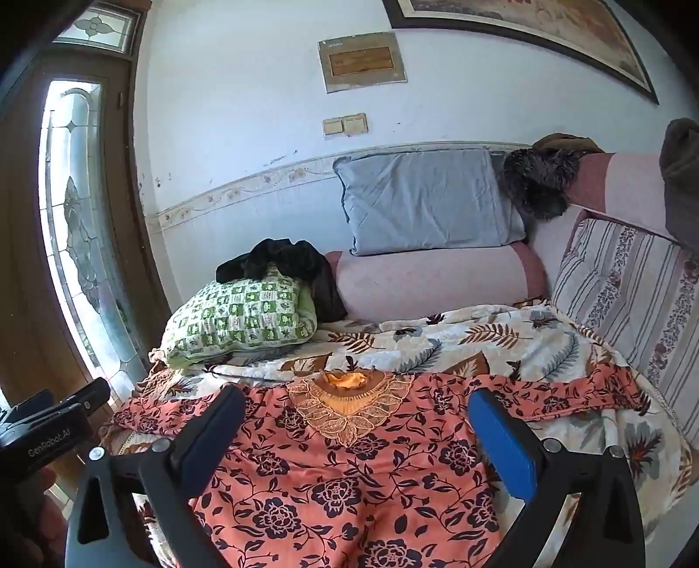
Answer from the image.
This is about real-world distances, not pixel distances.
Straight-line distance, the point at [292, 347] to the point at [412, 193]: 638mm.
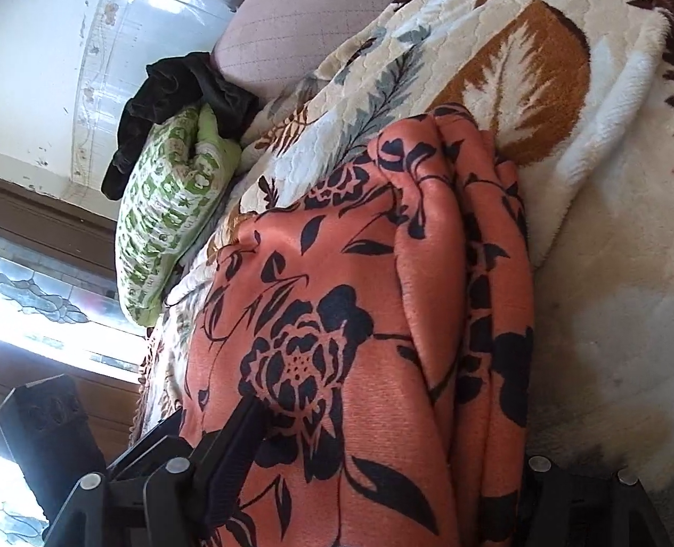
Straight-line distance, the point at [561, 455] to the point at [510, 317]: 50mm.
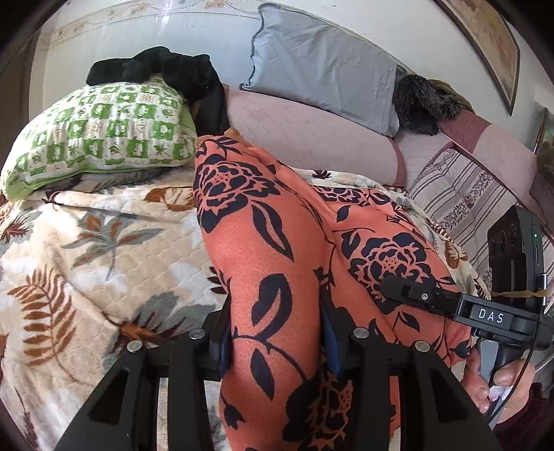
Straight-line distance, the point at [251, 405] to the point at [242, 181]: 127mm.
